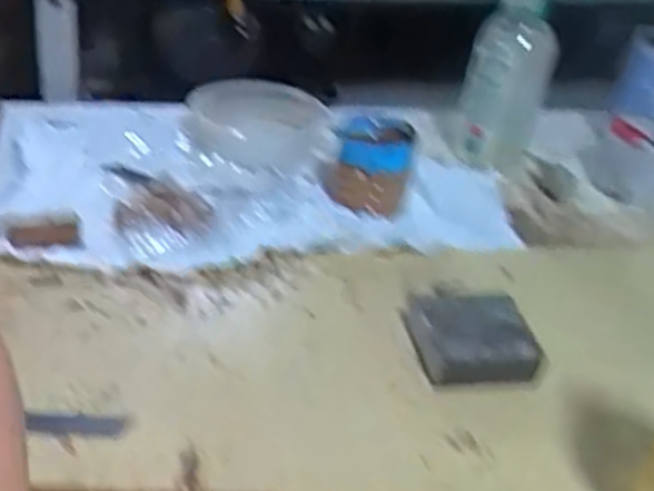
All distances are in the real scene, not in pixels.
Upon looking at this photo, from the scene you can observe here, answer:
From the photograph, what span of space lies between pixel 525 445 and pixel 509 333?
0.254 feet

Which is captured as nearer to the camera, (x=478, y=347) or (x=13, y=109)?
(x=478, y=347)

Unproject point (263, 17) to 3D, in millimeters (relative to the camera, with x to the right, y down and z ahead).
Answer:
(-94, -333, 1256)

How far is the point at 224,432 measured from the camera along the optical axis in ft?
1.646

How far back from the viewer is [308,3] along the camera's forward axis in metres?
1.260

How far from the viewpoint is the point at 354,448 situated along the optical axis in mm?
501

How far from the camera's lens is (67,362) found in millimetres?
529

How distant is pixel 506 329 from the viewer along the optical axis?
574 millimetres

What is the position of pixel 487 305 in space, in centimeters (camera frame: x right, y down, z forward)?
(11.0, 4.1, 60.0)

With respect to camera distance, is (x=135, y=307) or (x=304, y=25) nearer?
(x=135, y=307)

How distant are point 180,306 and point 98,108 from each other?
1.083ft

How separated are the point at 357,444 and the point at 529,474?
0.101 metres

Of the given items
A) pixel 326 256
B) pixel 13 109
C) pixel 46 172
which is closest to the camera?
pixel 326 256

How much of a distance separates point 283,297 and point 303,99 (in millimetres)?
301

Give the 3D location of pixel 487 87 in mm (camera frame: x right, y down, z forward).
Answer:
(150, -148, 821)

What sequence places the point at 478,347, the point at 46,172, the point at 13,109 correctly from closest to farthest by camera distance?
1. the point at 478,347
2. the point at 46,172
3. the point at 13,109

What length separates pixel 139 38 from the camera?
50.49 inches

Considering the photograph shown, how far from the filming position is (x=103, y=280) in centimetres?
59.4

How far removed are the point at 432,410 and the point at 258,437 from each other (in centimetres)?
11.0

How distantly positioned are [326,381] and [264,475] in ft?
0.296

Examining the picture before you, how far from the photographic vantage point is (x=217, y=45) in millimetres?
1224

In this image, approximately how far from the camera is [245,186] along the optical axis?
2.444 feet

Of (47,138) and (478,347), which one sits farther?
(47,138)
